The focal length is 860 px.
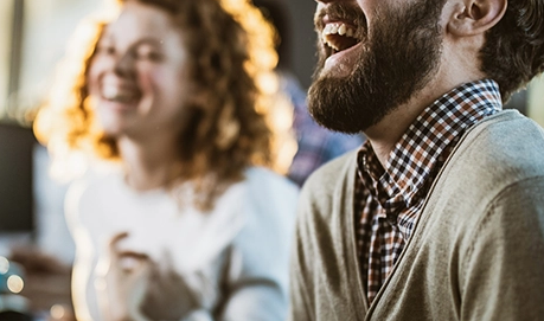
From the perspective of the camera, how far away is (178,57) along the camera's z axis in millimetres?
1991

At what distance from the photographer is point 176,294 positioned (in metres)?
1.79

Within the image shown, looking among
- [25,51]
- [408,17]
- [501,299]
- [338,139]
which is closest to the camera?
[501,299]

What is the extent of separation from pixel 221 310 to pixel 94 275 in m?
0.34

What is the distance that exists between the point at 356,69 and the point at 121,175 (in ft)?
3.54

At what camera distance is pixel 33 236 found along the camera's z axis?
2.89m

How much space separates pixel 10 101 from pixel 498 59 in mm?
4270

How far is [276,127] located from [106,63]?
0.46 meters

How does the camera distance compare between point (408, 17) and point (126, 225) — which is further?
point (126, 225)

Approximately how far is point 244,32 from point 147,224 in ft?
1.75

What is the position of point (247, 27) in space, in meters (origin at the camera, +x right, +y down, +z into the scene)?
(-0.06, -0.33, 2.15)

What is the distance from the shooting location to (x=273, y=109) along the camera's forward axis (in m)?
2.19

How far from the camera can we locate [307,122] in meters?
2.71

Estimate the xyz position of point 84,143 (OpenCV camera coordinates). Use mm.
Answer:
(-486, -44, 2221)

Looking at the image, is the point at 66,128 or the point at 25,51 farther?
the point at 25,51

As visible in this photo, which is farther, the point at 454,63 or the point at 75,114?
the point at 75,114

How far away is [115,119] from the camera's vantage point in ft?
6.48

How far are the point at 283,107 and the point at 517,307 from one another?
151 cm

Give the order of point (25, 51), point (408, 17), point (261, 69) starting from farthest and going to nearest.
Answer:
1. point (25, 51)
2. point (261, 69)
3. point (408, 17)

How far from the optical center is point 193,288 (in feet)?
5.82

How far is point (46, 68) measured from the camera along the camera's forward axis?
506 cm

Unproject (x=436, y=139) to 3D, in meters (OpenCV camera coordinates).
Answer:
(0.20, -0.03, 1.08)

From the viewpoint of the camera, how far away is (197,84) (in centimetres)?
202
